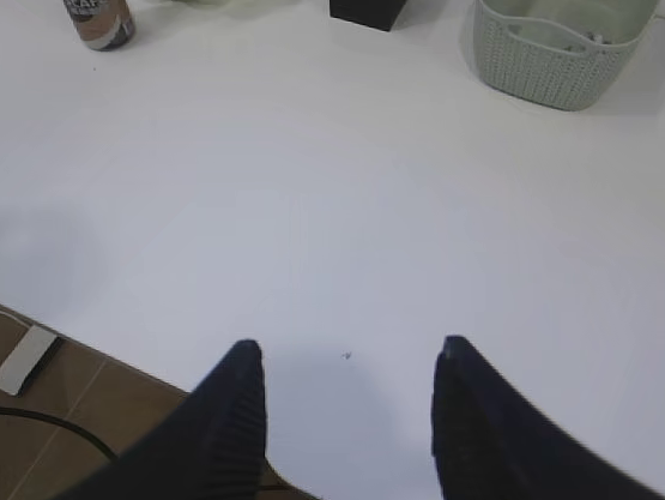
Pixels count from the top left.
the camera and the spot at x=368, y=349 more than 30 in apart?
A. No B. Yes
A.
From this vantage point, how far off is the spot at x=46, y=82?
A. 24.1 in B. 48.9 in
A.
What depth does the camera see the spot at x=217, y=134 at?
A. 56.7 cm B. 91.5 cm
A.
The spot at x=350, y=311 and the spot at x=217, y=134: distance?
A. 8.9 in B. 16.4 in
A.
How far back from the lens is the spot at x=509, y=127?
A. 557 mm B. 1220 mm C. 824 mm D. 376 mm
A.
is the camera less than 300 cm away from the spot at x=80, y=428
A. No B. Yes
B.
